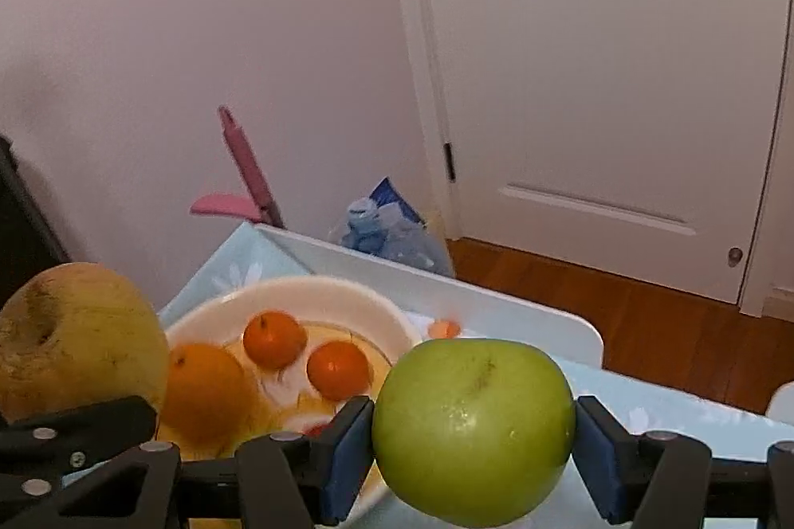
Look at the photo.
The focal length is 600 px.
Operator: Can I get the width of the green apple? Round it.
Robot: Approx. 4 centimetres.
Operator: Could you check which is nearer to the camera, the green apple or the orange at (272, 336)?
Robot: The green apple.
Operator: Depth reading at the bowl? Round it.
Robot: Approx. 38 centimetres.
